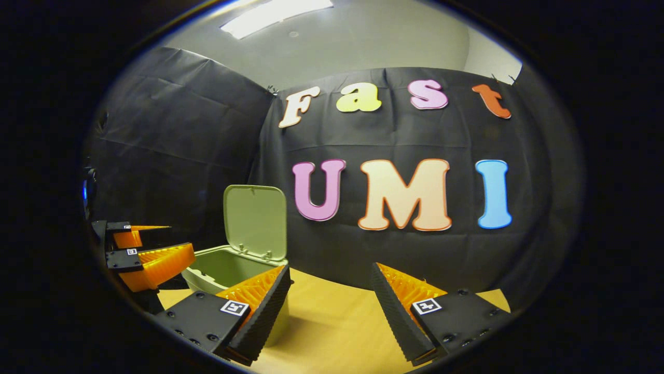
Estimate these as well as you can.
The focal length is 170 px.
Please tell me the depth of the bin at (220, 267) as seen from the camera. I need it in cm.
31.6 cm
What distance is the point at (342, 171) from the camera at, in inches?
27.7 in
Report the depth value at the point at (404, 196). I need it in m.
0.582 m
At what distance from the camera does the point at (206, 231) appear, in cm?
67.5 cm
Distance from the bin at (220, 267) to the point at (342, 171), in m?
0.608 m
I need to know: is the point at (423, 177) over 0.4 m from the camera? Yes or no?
Yes
